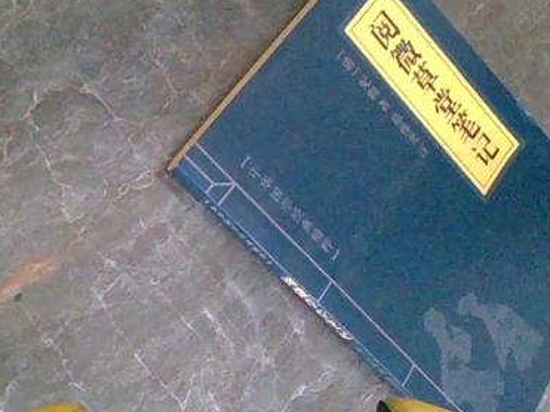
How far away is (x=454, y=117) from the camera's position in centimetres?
24.3

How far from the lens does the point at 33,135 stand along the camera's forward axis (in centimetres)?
16.4

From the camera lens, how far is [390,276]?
21.8 cm

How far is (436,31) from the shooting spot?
243 mm

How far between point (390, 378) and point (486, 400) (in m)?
0.051

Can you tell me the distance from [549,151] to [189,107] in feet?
0.544

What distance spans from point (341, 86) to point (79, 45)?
0.307 ft

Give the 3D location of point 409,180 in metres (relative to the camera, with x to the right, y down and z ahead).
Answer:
(0.051, -0.010, 0.228)

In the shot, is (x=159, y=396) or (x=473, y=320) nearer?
(x=159, y=396)

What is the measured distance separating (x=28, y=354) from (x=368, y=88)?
0.490 feet

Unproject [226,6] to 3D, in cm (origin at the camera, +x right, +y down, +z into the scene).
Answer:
(-1.8, -7.1, 20.7)

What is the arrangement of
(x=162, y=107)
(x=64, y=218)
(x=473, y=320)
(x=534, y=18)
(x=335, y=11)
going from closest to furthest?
(x=64, y=218), (x=162, y=107), (x=335, y=11), (x=473, y=320), (x=534, y=18)

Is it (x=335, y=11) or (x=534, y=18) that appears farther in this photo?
(x=534, y=18)

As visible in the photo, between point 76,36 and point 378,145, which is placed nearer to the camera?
point 76,36

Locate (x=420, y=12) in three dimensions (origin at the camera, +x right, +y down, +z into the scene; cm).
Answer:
(5.8, -7.7, 24.0)

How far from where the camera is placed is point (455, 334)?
0.765 ft

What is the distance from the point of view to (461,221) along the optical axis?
0.240 meters

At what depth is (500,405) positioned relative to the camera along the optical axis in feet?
0.796

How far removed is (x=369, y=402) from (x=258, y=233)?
0.081m

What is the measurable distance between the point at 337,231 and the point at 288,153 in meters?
0.033

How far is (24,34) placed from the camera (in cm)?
16.6

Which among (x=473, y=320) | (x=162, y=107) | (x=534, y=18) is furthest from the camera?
(x=534, y=18)

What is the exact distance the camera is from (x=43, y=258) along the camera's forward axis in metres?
0.161
